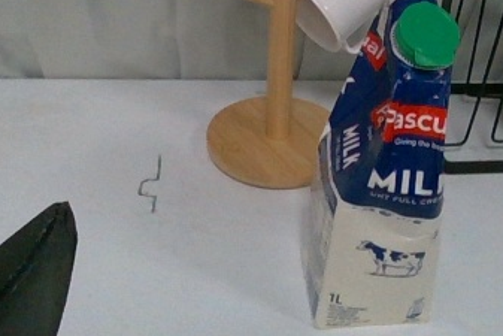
| fingers to the cap at (427,33) forward along the tool axis | 17.9 cm |
| lateral correction for the cap at (427,33) | right 7.4 cm |
